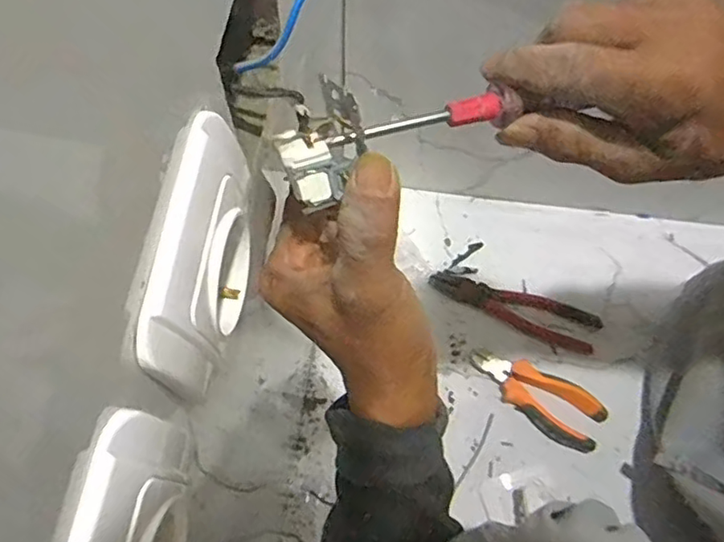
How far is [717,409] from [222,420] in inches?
19.02

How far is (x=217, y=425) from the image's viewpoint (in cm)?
62.8

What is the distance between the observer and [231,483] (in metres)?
0.613

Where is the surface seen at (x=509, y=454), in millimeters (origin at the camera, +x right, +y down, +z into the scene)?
(157, 195, 639)

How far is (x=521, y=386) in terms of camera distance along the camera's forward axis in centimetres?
65.5

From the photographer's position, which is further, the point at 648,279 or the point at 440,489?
the point at 648,279

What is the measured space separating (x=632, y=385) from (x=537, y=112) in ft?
1.626

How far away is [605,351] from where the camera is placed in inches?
27.02

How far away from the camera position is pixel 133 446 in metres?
0.143

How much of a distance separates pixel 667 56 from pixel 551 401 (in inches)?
18.91

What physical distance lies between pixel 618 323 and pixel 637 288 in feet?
0.174

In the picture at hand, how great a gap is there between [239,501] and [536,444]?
1.047 ft

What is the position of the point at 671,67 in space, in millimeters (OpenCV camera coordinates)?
(122, -80, 241)

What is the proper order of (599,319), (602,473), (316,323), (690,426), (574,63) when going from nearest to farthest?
1. (574,63)
2. (316,323)
3. (690,426)
4. (602,473)
5. (599,319)

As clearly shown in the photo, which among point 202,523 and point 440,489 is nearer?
point 440,489

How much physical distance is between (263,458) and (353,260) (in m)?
0.442

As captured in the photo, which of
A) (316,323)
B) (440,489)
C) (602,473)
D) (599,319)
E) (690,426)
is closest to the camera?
(316,323)

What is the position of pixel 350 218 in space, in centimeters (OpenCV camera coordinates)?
(-0.5, -2.1, 24.3)

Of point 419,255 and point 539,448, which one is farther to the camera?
point 419,255

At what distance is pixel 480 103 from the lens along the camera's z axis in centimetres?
27.2

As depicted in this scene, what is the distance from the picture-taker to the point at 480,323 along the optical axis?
695 millimetres

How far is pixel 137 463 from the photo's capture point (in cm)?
14.3

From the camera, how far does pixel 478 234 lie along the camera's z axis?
0.741 meters
